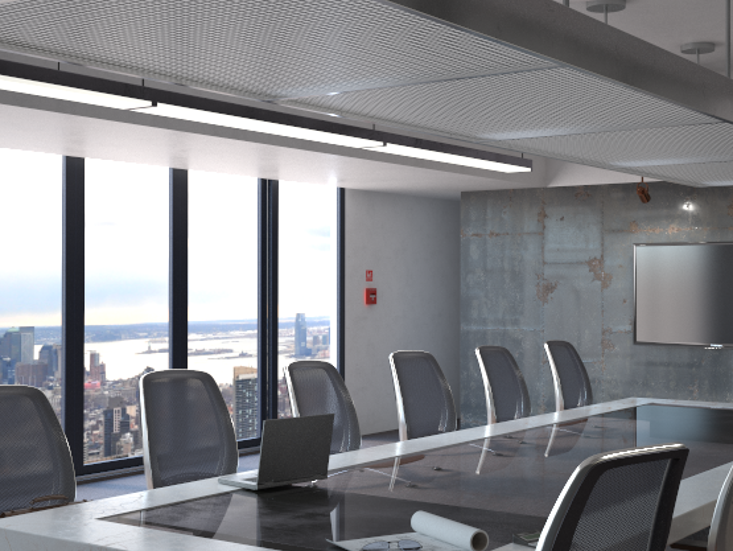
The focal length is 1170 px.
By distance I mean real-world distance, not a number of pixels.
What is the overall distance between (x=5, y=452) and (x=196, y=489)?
73 cm

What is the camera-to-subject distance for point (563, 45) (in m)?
3.87

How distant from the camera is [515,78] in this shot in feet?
14.1

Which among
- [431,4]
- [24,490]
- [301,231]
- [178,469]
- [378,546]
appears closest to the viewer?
[431,4]

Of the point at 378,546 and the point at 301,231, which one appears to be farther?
the point at 301,231

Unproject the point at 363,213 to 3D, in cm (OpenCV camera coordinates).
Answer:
(-3, -65, 1226)

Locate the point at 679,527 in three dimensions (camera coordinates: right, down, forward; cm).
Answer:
(109, 88, 407)

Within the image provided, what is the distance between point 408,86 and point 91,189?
18.1ft

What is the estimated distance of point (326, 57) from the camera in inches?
154

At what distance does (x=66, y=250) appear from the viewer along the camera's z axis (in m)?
9.21

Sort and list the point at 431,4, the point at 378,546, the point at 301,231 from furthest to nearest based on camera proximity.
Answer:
the point at 301,231 → the point at 378,546 → the point at 431,4

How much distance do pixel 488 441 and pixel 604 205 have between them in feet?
18.5

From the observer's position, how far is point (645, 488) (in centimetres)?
302

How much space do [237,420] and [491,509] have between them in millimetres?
6813

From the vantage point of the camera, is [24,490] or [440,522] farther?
[24,490]

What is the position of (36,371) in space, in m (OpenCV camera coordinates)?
(-2.51, 0.73, 8.99)

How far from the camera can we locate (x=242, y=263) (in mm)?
10877

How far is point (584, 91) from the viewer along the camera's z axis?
4.57 m

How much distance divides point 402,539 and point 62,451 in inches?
63.7

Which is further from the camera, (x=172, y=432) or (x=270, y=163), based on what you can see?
(x=270, y=163)

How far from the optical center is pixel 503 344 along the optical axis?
11.9 m

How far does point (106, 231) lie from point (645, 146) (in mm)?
4874

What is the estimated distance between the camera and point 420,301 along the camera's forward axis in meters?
13.1
